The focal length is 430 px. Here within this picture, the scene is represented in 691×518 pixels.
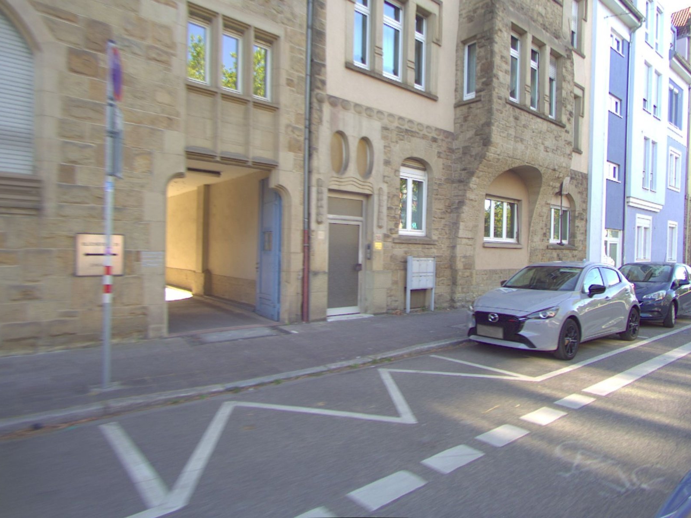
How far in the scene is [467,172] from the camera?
1107 centimetres

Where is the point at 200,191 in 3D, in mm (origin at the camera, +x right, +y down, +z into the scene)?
(-4208, -1878, 12610)

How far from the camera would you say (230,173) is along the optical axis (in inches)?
423

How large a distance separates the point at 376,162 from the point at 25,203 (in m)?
6.47

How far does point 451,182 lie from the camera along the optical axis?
11346 mm

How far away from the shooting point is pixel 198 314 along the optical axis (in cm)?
915

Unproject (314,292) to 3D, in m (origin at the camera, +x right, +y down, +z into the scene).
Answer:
(-0.63, 0.65, 8.80)

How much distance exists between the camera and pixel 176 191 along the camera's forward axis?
1451cm

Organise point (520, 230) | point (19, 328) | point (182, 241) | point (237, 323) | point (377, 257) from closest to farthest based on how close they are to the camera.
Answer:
point (19, 328), point (237, 323), point (377, 257), point (520, 230), point (182, 241)

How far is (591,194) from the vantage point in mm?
16570

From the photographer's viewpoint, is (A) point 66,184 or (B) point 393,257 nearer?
(A) point 66,184

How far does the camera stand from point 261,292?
9.45 metres

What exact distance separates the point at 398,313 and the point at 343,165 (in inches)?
138

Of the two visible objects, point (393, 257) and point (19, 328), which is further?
point (393, 257)

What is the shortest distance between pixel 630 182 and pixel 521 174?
8.96 m

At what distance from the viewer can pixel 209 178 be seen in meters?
11.6

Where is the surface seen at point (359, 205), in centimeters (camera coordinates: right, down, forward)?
(35, -121, 1003)

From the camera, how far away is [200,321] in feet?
27.5

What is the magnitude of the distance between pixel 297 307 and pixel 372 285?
6.73ft

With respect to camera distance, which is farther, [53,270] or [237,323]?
[237,323]

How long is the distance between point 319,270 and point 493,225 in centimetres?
866

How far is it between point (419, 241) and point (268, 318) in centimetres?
417

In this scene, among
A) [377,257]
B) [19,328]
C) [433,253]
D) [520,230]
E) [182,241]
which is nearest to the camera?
[19,328]
